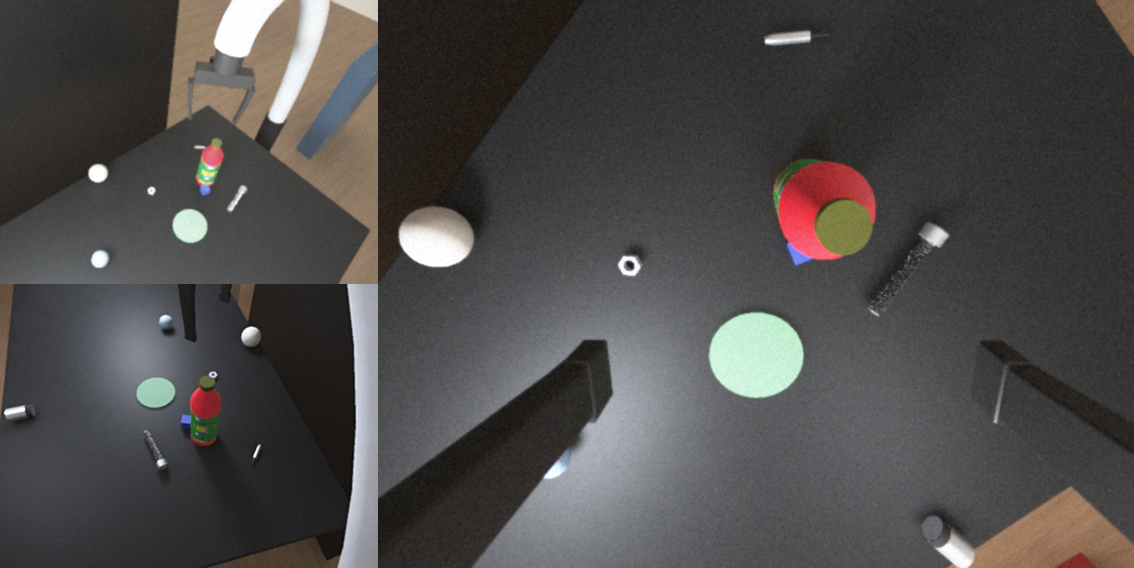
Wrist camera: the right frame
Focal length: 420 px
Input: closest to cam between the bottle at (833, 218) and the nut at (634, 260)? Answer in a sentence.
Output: The bottle sits closer.
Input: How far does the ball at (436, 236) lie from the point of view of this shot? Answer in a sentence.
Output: The depth is 37.6 centimeters.
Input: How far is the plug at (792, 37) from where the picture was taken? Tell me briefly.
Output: Somewhere near 36.2 centimeters.
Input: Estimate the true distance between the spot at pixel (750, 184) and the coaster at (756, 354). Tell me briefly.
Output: 18.3 centimeters
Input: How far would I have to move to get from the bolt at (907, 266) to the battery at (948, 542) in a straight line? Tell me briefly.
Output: Roughly 35.0 centimeters.
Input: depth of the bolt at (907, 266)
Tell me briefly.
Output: About 41.4 centimeters.
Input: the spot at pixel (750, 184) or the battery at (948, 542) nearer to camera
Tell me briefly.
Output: The spot at pixel (750, 184), I think.
